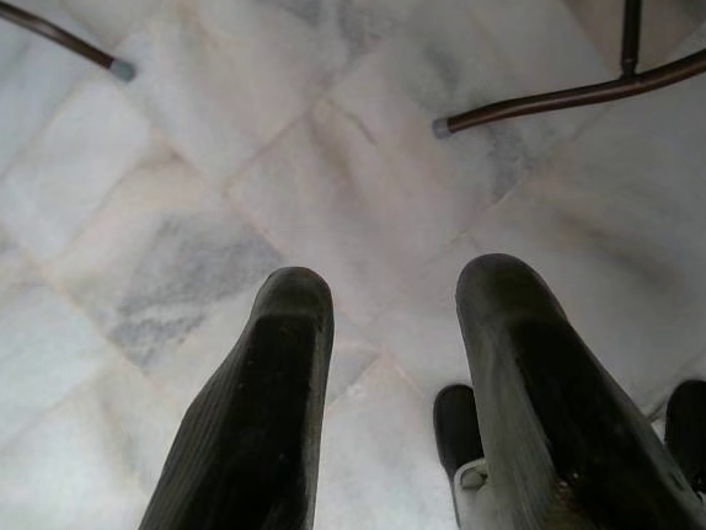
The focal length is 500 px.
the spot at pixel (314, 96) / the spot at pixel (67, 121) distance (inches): 14.6
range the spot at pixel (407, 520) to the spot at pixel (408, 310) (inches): 10.6
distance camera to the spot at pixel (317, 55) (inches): 28.5
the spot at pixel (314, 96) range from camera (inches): 28.2
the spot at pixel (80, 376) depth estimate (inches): 27.2
